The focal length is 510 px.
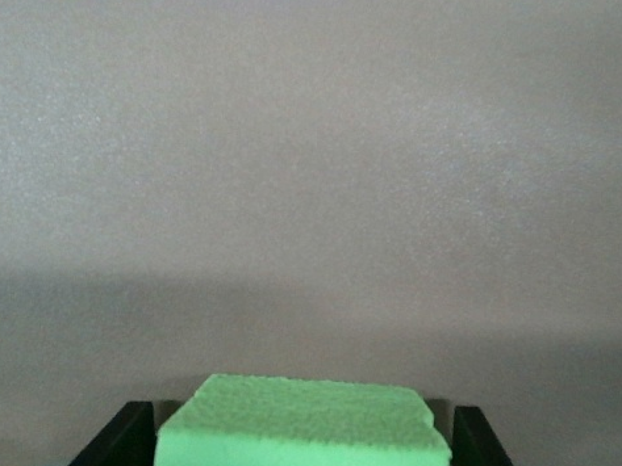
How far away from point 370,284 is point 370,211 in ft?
0.072

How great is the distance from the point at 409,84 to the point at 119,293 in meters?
0.108

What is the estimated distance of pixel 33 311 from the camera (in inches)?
6.03

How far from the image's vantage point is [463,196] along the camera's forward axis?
155 millimetres

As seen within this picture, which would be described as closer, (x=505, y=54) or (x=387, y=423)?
(x=387, y=423)

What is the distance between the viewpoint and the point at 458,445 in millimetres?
141

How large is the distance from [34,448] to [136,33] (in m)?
0.127

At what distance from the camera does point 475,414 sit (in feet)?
0.458

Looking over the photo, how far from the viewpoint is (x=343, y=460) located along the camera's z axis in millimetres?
105

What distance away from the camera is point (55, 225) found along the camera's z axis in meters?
0.154

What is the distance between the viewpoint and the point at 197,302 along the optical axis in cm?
15.3

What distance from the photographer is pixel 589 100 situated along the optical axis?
0.156 metres

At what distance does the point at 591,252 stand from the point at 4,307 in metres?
0.178

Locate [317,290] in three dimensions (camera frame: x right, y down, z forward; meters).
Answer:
(0.002, 0.017, 0.153)

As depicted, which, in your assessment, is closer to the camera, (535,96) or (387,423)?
(387,423)

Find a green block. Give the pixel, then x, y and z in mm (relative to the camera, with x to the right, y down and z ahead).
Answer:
(304, 457), at (-1, 47, 106)

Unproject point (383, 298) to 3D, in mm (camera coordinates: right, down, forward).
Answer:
(22, 20, 153)
